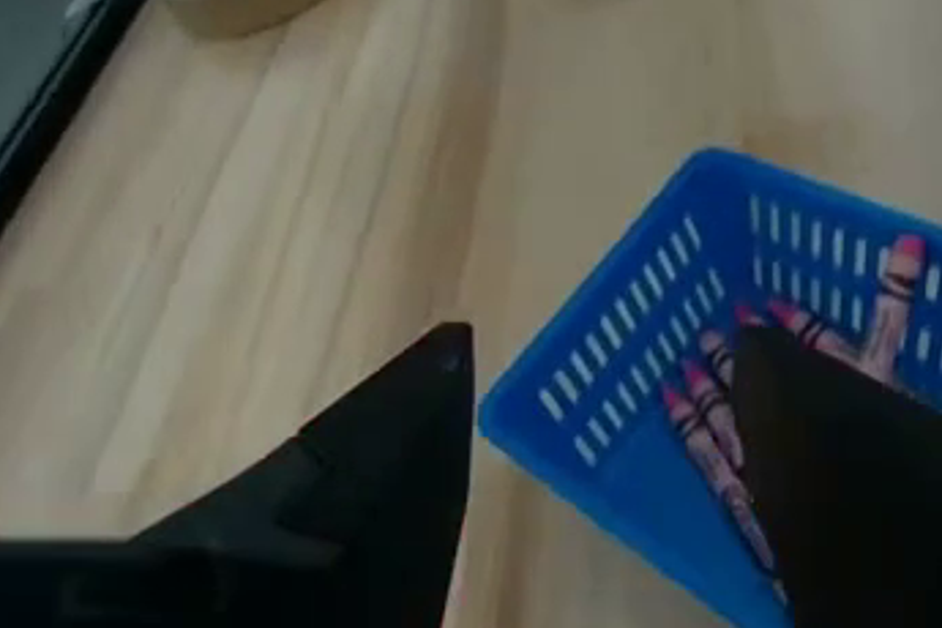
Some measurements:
### To centre the crayon at <705, 394> in the photo, should the crayon at <705, 394> be slid left or right, as seen from the camera?
a. right
b. left
b

### In a 1x2 grid whose cells are indexed by decreasing x, which cell contains the crayon at <705, 394>, column 1 or column 0?
a. column 0
b. column 1
a

